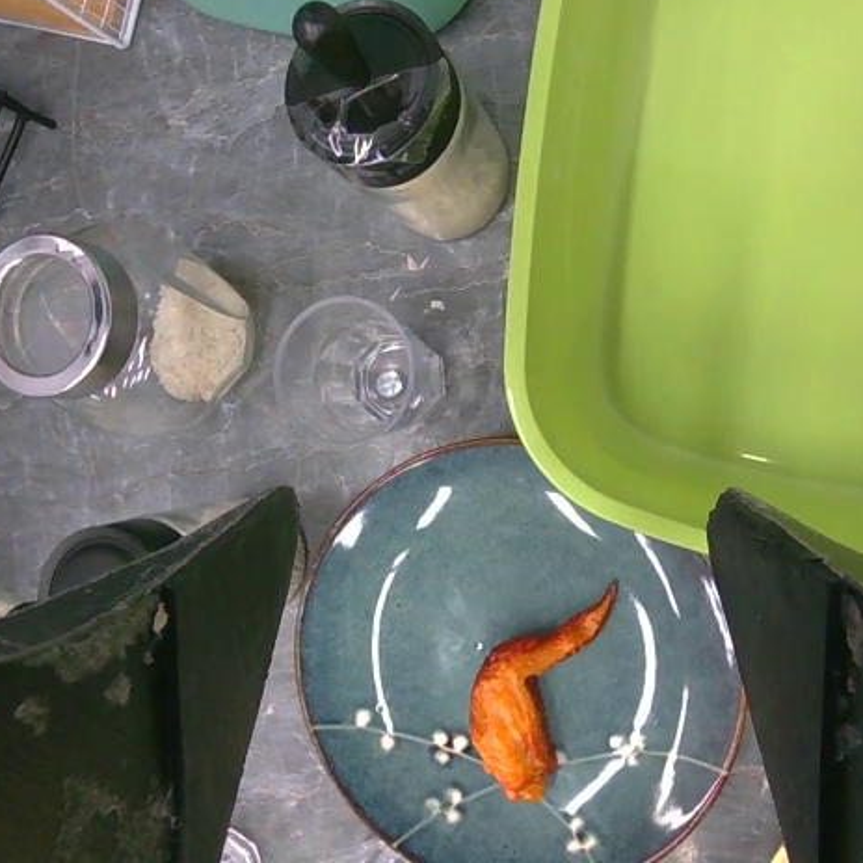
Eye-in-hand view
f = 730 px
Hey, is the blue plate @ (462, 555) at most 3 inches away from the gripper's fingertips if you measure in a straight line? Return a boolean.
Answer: false
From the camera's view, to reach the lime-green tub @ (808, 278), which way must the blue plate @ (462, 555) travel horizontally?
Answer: right
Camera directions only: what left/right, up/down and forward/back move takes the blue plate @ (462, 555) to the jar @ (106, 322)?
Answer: left by 5.5 inches, up by 4.1 inches and back by 2.6 inches
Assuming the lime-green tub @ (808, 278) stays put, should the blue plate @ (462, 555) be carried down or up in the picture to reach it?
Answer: up
